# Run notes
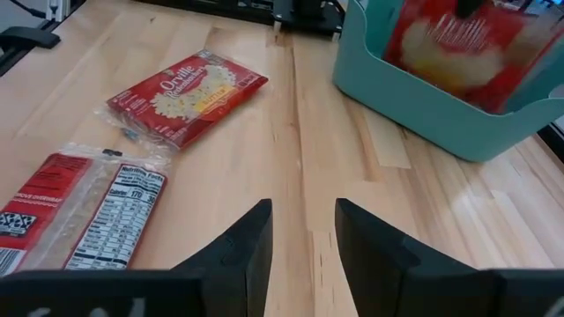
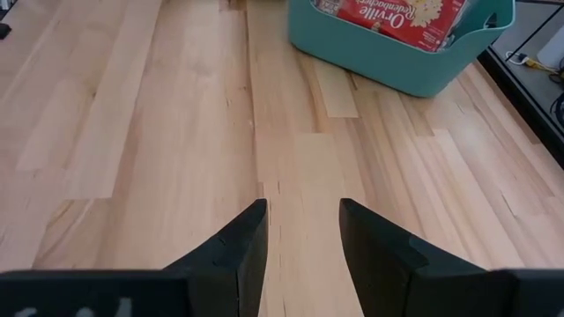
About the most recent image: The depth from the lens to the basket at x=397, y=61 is 352 millimetres.
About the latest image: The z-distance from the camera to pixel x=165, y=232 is 253 millimetres.
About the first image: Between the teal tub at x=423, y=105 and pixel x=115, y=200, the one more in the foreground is pixel x=115, y=200.
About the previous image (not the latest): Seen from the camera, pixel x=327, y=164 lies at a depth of 315 millimetres.
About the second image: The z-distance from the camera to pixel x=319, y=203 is 288 millimetres.
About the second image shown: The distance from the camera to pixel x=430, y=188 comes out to 315 millimetres.
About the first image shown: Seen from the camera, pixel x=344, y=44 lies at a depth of 368 millimetres.
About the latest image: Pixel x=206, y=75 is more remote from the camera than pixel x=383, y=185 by 65 millimetres.
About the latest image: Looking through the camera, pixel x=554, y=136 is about 365 millimetres away.
